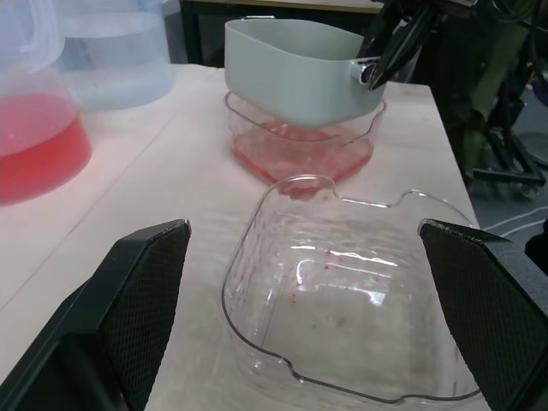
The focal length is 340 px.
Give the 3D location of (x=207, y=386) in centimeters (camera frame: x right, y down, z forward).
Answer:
(-4.3, 11.6, 21.5)

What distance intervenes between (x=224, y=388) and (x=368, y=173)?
274 mm

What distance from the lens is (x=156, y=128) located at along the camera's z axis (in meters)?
0.471

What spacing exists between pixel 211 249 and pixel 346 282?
0.121m

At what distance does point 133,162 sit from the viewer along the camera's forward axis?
41.1 cm

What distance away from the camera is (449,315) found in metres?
0.085

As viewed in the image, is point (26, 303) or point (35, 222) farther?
point (35, 222)

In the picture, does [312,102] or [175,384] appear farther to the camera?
[312,102]

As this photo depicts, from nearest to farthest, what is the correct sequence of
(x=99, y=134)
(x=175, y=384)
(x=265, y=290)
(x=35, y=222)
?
(x=175, y=384)
(x=265, y=290)
(x=35, y=222)
(x=99, y=134)

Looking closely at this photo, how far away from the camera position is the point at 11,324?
0.249m

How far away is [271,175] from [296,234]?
0.081 metres

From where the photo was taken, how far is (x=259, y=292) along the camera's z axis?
26.6cm

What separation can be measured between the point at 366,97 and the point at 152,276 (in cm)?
28.6

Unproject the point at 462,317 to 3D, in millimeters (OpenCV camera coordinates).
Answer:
(45, 26, 79)

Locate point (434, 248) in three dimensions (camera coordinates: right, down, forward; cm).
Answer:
(4.4, 1.2, 9.2)

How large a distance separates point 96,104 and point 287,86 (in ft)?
1.189

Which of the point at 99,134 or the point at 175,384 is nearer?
the point at 175,384

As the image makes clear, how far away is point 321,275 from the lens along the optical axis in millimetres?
283

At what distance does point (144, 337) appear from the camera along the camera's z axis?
0.067 metres

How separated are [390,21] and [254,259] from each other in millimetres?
235

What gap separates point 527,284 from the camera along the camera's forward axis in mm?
62

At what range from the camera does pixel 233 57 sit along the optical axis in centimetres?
30.9

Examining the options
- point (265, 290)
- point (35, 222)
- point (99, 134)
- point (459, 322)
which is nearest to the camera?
point (459, 322)
